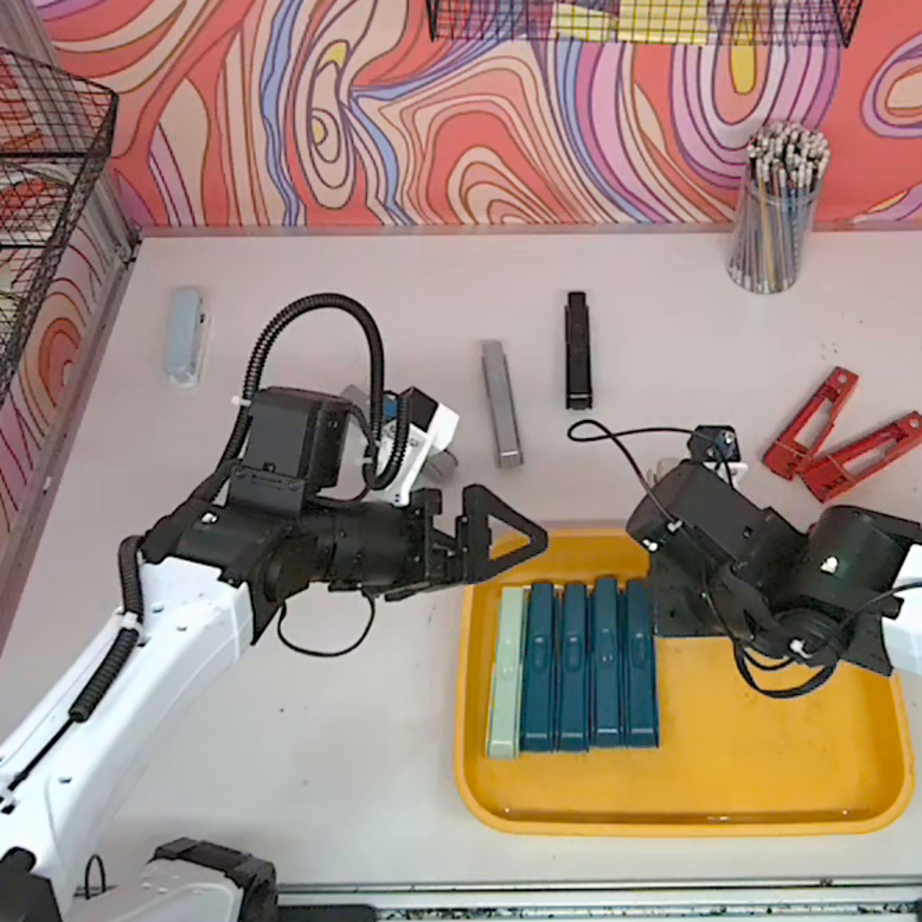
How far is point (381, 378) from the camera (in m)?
0.733
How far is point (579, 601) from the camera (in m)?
0.898
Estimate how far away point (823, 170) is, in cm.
104.8
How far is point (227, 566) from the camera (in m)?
0.564
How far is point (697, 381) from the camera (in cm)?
108.2
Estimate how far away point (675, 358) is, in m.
1.116
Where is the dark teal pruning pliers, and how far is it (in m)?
(538, 605), 0.899 m
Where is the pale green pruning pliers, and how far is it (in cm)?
(509, 608), 89.9 cm
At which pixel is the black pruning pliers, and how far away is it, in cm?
(579, 398), 104.5 cm
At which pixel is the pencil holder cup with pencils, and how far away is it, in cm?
(787, 163), 103.8 cm
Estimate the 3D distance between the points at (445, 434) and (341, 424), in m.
0.106
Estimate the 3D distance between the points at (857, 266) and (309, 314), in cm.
75.5
